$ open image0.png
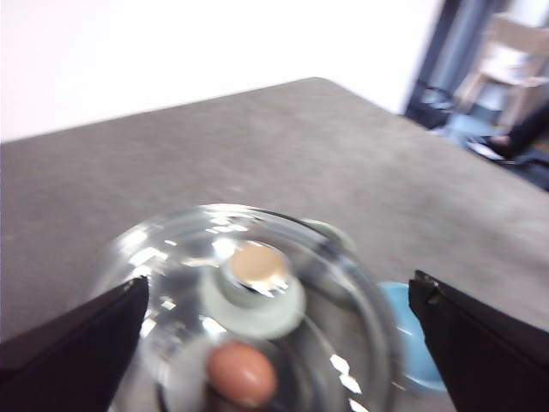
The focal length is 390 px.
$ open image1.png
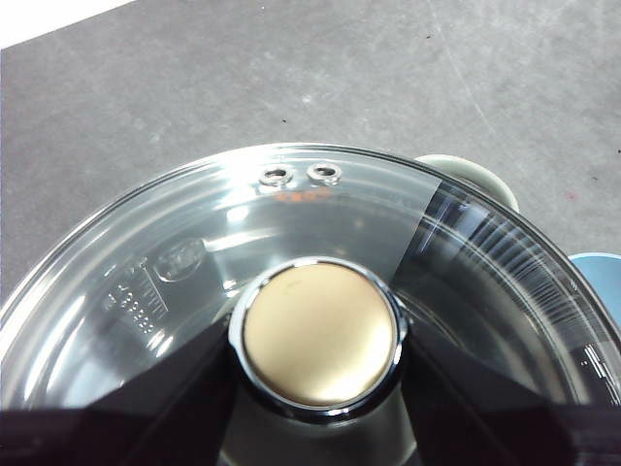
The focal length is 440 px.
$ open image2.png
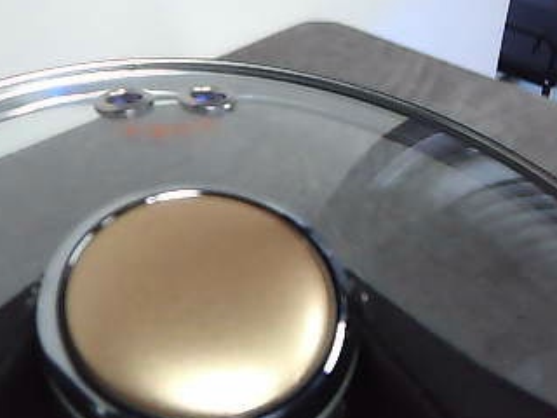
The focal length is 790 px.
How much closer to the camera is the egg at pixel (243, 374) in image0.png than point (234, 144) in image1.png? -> 108 mm.
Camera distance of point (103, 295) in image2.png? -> 100 mm.
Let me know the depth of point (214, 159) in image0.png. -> 698 mm.
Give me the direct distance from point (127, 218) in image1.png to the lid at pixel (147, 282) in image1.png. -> 30 mm.
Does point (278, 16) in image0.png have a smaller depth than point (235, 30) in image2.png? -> Yes.
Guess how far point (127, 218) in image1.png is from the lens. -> 197 mm.
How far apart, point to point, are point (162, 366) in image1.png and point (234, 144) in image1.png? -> 349 mm.
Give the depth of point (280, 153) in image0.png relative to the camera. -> 755 mm.
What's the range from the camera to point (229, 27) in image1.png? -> 532 mm.
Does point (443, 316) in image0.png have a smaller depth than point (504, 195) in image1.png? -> Yes.
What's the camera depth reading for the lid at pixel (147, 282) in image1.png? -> 196 mm.
